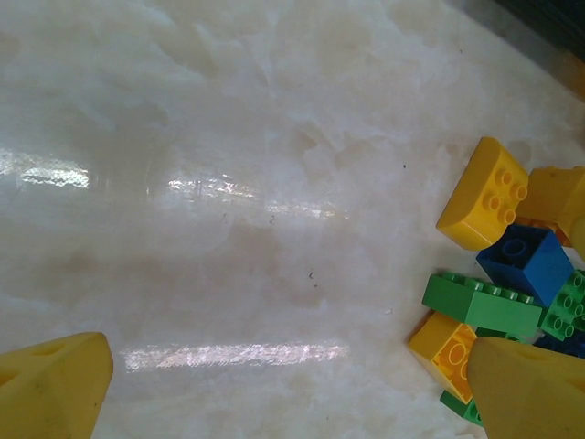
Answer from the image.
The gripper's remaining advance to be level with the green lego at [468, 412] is 79 millimetres.
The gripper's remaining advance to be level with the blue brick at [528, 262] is 107 millimetres.
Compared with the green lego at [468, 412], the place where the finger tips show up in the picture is higher.
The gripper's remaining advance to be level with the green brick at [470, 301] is 85 millimetres.
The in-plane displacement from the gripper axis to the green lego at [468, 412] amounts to 112 millimetres right and 131 millimetres down.
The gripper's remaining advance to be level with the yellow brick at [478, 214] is 114 millimetres.
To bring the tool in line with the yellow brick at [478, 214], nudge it right.
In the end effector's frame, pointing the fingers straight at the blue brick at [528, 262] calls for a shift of 139 millimetres right and 40 millimetres down.
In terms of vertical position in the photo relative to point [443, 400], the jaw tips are further up.
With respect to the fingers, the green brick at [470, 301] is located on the right.
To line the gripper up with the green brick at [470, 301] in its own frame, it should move 97 millimetres right and 50 millimetres down.
